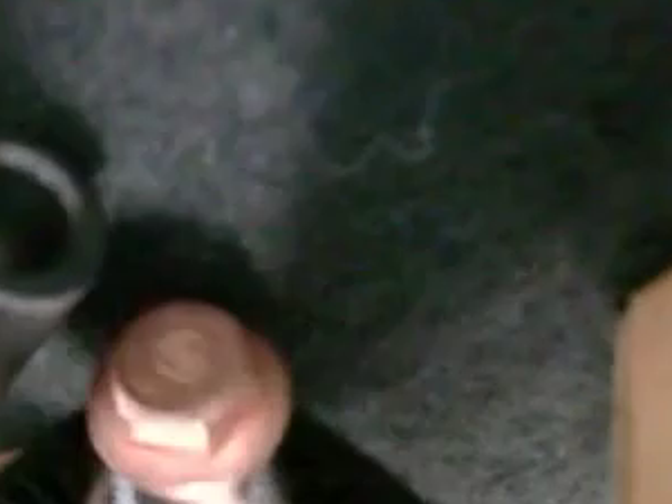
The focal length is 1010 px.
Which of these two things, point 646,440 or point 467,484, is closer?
point 646,440

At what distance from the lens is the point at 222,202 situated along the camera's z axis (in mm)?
93

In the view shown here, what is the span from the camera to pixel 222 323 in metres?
0.101

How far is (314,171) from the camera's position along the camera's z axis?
8.9cm

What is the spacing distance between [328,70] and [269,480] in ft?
0.167

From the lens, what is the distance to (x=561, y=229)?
0.290ft

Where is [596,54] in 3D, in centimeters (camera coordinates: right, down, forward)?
(1.9, -1.4, 7.5)

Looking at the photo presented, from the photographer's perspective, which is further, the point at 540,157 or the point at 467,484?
the point at 467,484

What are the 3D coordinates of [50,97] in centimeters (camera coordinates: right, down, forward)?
(-2.5, -1.3, 8.7)

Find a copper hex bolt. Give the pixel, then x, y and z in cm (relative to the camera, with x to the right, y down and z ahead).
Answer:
(182, 377), at (-1.5, 1.2, 9.8)

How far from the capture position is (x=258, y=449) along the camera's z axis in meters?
0.102

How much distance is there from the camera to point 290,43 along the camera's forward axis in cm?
7.9

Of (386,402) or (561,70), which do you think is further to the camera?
(386,402)

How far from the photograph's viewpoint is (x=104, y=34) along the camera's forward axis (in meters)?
0.081

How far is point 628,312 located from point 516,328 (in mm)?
10

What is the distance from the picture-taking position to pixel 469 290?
0.096 m

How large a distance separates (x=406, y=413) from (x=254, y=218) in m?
0.033
